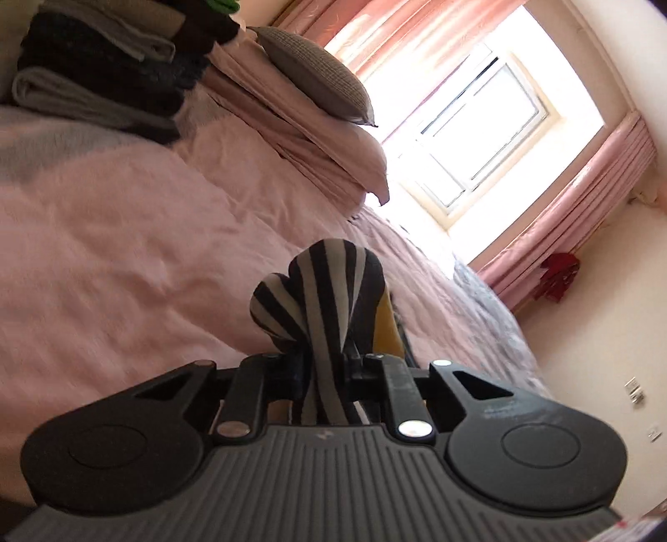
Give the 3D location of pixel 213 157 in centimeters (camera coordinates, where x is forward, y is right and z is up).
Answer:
(50.9, -19.3, 19.1)

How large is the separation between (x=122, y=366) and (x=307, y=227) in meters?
0.431

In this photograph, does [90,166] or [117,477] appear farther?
[90,166]

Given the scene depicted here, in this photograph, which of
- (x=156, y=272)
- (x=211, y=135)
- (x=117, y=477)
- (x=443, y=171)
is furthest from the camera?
(x=443, y=171)

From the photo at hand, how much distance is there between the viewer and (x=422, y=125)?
7.630ft

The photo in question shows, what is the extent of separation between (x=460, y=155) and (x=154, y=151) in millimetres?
2660

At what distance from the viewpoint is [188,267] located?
0.958ft

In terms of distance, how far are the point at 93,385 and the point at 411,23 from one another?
2.005 m

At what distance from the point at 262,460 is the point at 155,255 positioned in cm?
27.0

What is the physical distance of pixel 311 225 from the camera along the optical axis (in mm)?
583

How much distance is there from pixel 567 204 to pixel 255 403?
250.2 centimetres

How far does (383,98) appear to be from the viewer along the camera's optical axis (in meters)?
1.582

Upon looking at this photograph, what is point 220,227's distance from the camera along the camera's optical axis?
1.274ft

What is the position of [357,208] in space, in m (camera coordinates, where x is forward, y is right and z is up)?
(0.773, 0.089, 0.143)

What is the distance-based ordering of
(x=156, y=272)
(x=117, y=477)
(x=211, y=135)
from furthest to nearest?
(x=211, y=135), (x=156, y=272), (x=117, y=477)

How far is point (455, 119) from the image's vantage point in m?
2.275

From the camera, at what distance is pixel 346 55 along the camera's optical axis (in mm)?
1478

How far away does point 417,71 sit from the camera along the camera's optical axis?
1.490 metres

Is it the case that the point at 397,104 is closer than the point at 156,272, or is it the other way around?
the point at 156,272

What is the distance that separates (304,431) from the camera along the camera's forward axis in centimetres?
6.0

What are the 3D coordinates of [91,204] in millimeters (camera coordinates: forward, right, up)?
(243, -227, 60)

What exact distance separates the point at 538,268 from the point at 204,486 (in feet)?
8.499
